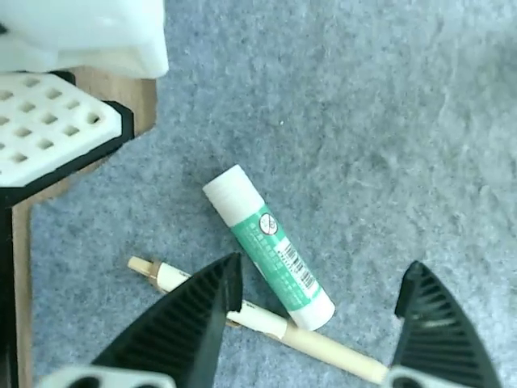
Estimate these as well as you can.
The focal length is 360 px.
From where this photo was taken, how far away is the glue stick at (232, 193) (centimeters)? 15.5cm.
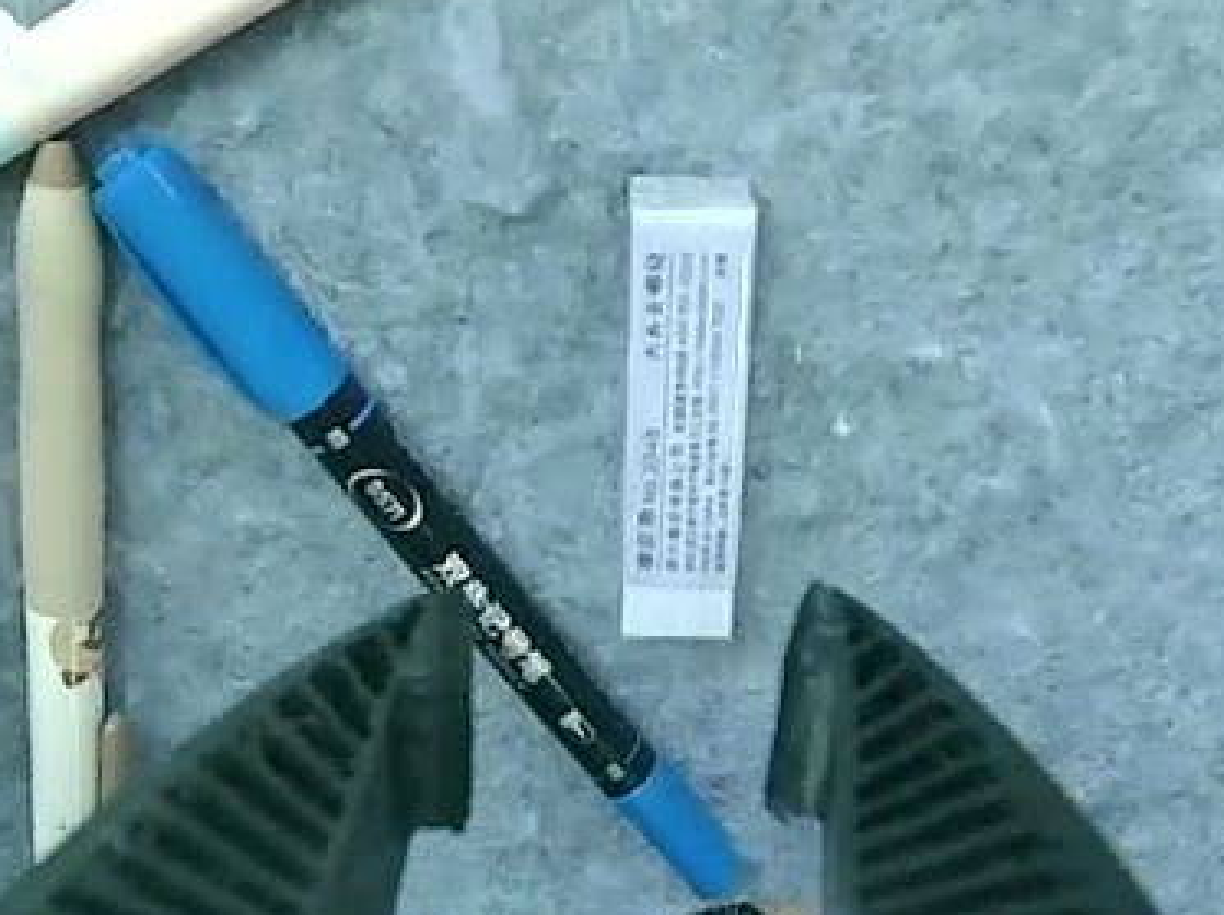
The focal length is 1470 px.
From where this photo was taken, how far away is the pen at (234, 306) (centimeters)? 19.2cm.
